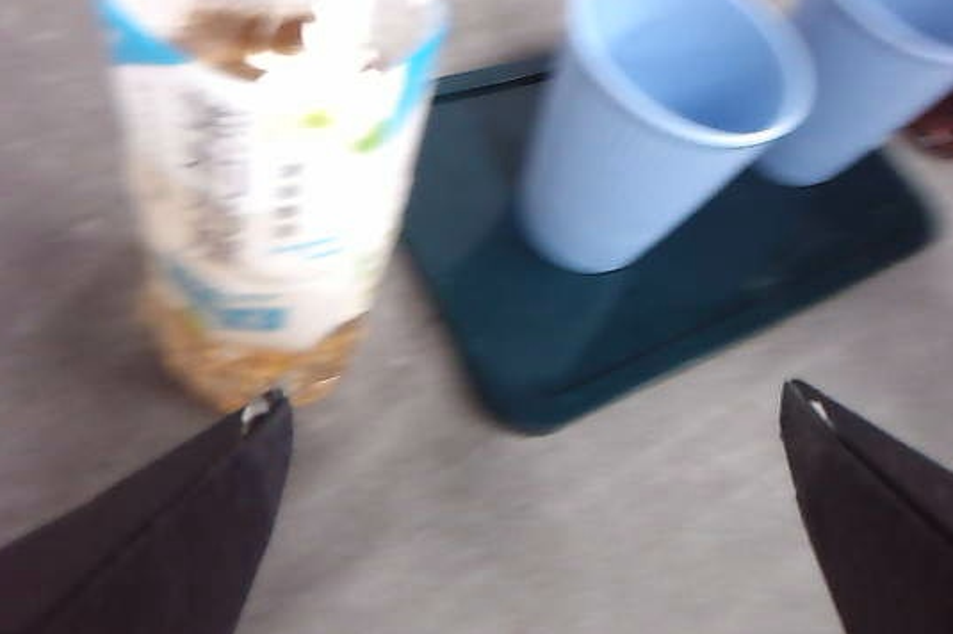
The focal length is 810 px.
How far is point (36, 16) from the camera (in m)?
0.336
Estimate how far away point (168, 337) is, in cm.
24.9
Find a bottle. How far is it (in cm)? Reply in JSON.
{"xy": [273, 13], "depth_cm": 13.9}
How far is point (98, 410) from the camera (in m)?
0.263
